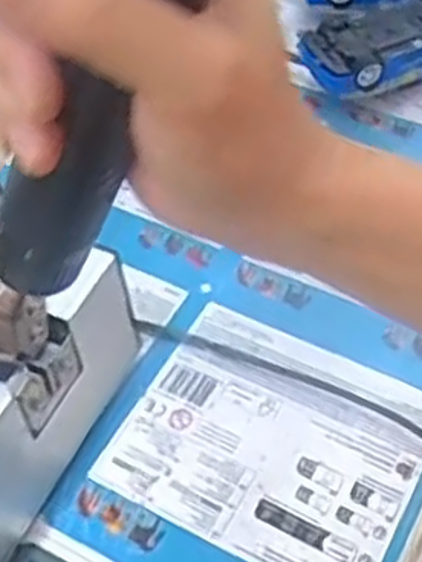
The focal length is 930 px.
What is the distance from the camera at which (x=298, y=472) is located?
1.391 feet

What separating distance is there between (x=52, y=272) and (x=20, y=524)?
0.487 ft

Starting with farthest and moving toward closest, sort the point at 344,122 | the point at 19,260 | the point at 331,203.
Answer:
the point at 344,122, the point at 19,260, the point at 331,203

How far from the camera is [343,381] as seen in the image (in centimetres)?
44.8

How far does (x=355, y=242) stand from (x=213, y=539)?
18.2 centimetres

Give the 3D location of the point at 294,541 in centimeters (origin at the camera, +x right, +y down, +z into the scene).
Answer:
(3.6, 11.0, 40.6)

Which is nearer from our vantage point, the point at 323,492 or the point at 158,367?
the point at 323,492

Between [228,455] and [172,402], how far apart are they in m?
0.04

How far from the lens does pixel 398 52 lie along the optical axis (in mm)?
538

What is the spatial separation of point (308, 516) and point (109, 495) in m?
0.09

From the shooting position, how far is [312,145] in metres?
0.26

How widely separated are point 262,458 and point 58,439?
93 millimetres

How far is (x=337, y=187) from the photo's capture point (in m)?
0.27

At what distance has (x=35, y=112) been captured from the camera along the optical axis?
24.8 centimetres

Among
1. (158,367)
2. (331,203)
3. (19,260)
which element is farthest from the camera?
(158,367)

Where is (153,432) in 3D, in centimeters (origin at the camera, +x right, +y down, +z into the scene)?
(-2.6, 7.0, 44.5)

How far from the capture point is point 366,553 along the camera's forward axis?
39.9 cm

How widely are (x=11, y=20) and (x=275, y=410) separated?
0.904ft

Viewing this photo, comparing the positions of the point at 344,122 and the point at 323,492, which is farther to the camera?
the point at 344,122

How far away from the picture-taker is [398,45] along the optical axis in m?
0.55

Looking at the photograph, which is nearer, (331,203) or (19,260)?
(331,203)

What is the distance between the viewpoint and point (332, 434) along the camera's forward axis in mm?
435

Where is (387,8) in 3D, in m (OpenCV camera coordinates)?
(0.113, -0.174, 0.573)
